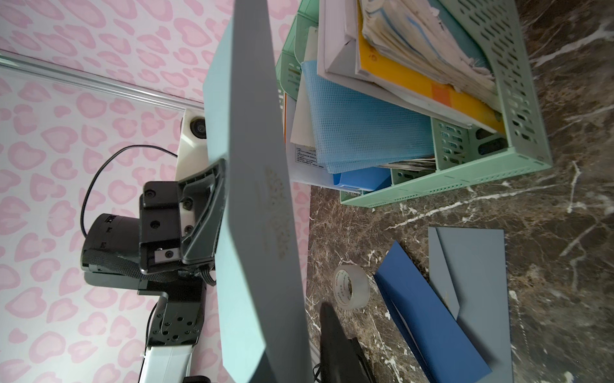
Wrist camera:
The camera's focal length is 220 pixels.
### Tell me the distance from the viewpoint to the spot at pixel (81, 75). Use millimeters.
Roughly 613 mm.

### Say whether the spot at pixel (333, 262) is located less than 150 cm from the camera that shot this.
Yes.

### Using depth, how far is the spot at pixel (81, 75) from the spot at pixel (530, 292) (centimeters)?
roughly 107.7 cm

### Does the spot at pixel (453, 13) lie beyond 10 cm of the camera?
Yes.

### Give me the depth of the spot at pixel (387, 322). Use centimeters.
The depth is 46.4 cm.

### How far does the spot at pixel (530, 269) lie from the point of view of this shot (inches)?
I'd estimate 10.7 in.

